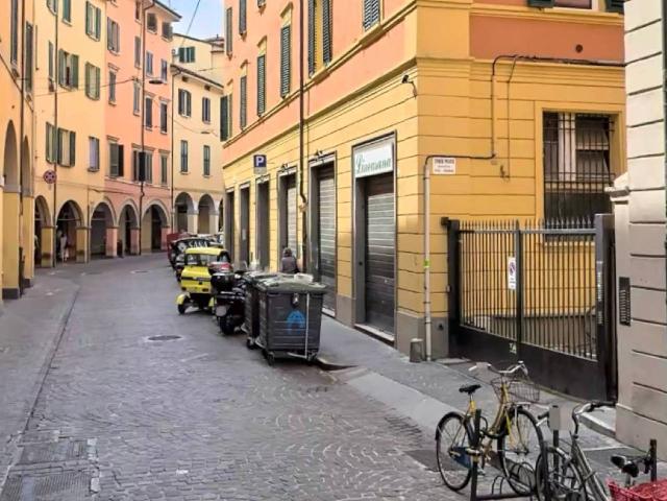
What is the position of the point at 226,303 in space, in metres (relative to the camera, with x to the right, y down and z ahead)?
(-2.12, 1.04, 15.03)

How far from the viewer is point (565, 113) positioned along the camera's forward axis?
12.1 m

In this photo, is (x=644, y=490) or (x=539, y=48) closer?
(x=644, y=490)

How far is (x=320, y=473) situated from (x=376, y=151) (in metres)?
7.64

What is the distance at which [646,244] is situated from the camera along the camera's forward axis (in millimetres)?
6531

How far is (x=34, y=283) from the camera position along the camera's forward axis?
26.0 metres

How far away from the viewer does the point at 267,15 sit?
2269 cm

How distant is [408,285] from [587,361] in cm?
399

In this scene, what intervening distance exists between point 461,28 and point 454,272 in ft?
12.0

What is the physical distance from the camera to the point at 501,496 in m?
5.51

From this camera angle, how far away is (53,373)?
11.2 metres

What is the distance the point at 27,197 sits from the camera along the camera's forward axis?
23062mm

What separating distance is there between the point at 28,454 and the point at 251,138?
19251 millimetres

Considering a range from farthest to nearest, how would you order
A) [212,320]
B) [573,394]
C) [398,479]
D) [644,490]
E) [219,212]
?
[219,212]
[212,320]
[573,394]
[398,479]
[644,490]

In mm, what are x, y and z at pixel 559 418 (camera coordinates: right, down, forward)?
(1399, 1037, 4699)

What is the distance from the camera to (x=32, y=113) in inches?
928

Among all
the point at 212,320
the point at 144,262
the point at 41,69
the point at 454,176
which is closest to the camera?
the point at 454,176

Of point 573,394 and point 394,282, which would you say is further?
point 394,282

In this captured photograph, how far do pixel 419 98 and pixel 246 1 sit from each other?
1672cm

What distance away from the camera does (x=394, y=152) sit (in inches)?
482

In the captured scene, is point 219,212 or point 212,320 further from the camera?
point 219,212

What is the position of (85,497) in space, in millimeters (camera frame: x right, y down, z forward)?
(-1888, 1880, 5781)

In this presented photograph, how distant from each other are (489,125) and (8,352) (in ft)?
28.6
